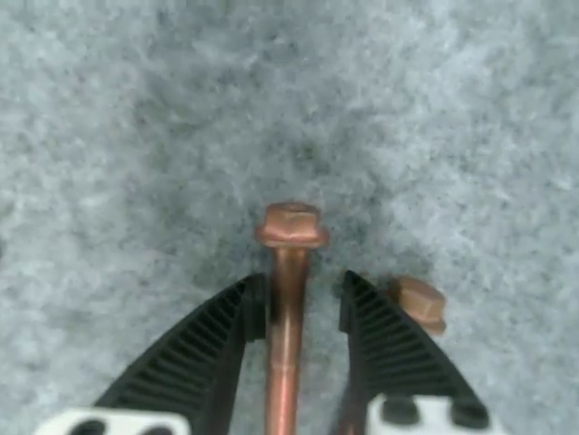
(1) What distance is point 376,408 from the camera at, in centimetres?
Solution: I'd estimate 7.4 cm.
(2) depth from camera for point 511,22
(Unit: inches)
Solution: I'd say 4.5 in.
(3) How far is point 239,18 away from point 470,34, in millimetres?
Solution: Roughly 65 mm.
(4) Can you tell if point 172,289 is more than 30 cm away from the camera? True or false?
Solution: false
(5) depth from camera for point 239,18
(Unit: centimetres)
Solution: Point 239,18 sits about 11.4 cm away.
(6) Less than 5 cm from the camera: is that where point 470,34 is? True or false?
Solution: false
